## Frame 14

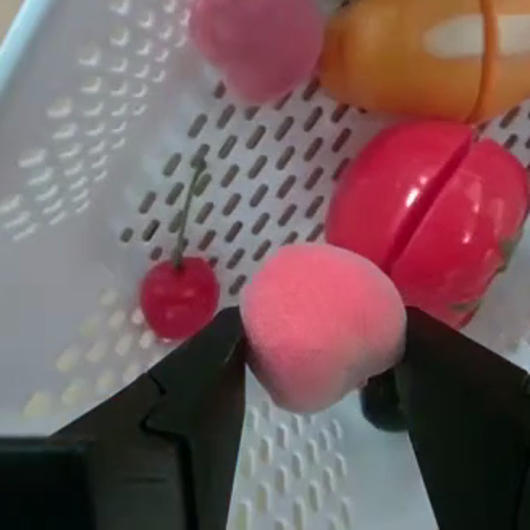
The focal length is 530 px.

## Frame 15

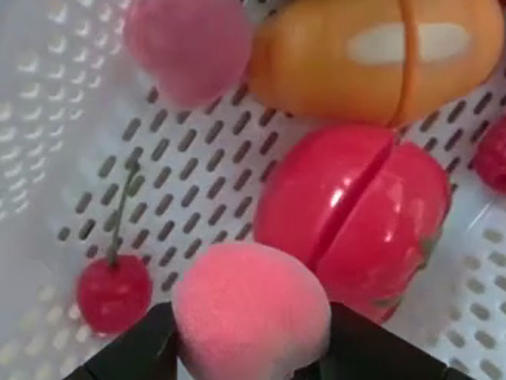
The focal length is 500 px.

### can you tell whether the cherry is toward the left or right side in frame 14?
left

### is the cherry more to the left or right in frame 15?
left

